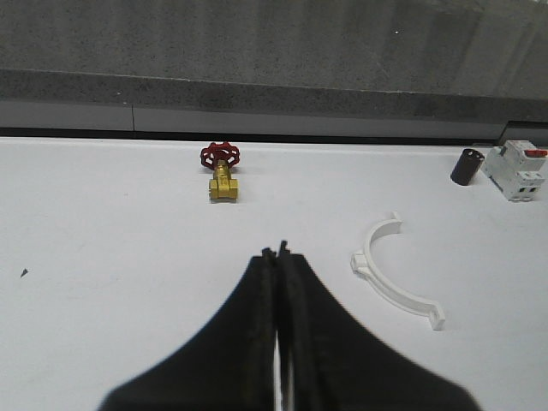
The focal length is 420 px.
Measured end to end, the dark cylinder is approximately 5.2 cm.
